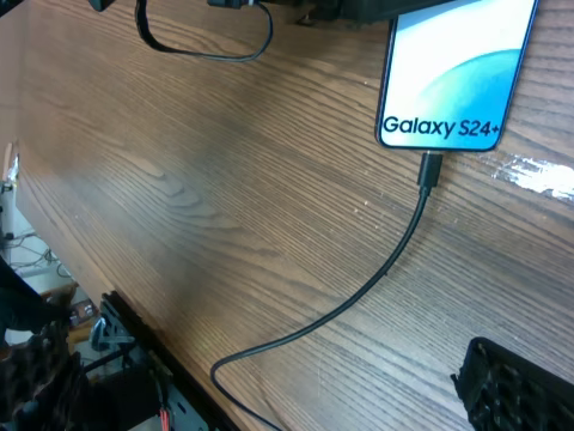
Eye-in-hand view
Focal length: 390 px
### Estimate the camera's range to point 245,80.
Its depth is about 355 millimetres.

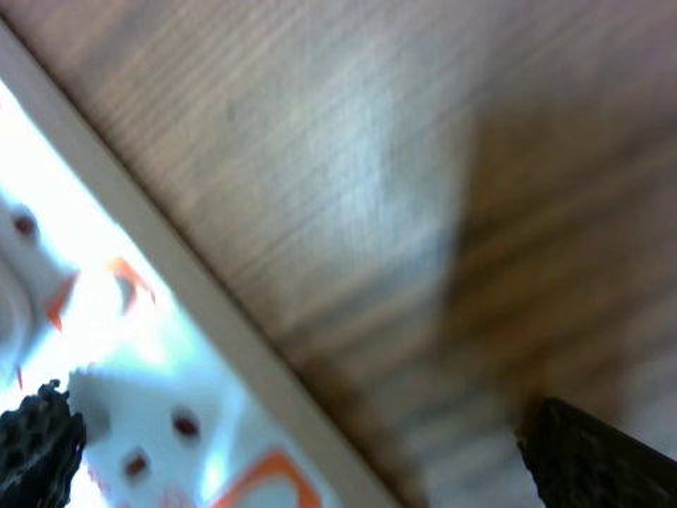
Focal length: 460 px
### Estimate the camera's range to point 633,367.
Its depth is about 94 millimetres.

